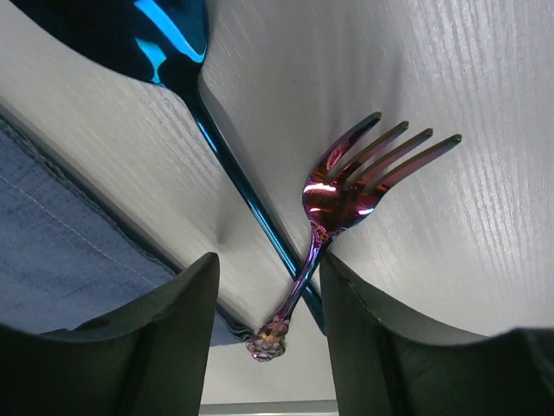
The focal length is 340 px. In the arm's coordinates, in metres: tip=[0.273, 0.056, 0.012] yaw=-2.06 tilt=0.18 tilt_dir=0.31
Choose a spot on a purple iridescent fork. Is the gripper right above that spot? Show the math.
Purple iridescent fork: pixel (346, 185)
Going straight down, the gripper lands at: (268, 256)
Error right in the image ≈ 0.027 m
Error up in the image ≈ 0.048 m
Image right, in the arm's axes = (cos(yaw), sin(yaw)) = (cos(-2.06), sin(-2.06)) = (-0.470, -0.883)
Image up, in the arm's axes = (-sin(yaw), cos(yaw)) = (0.883, -0.470)
Move = error right × image right + error up × image up = 0.027 × (-0.470, -0.883) + 0.048 × (0.883, -0.470) = (0.030, -0.046) m
Goal = tip + move = (0.273, 0.056) + (0.030, -0.046) = (0.303, 0.010) m
Distance to move = √(0.030² + (-0.046)²) = 0.055 m
Lined up (within 0.02 m)? 0.055 ≥ 0.02, so no
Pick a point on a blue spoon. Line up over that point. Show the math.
Blue spoon: pixel (165, 39)
Going straight down, the gripper lands at: (268, 256)
Error right in the image ≈ -0.025 m
Error up in the image ≈ 0.090 m
Image right, in the arm's axes = (cos(yaw), sin(yaw)) = (cos(-2.06), sin(-2.06)) = (-0.470, -0.883)
Image up, in the arm's axes = (-sin(yaw), cos(yaw)) = (0.883, -0.470)
Move = error right × image right + error up × image up = -0.025 × (-0.470, -0.883) + 0.090 × (0.883, -0.470) = (0.091, -0.020) m
Goal = tip + move = (0.273, 0.056) + (0.091, -0.020) = (0.364, 0.036) m
Distance to move = √(0.091² + (-0.020)²) = 0.093 m
Lined up to begin with (within 0.02 m)? 0.093 ≥ 0.02, so no
